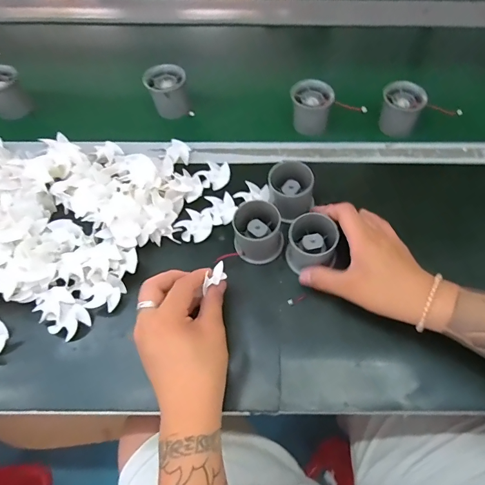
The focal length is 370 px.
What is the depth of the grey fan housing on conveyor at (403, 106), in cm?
51.2
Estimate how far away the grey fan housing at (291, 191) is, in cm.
43.1
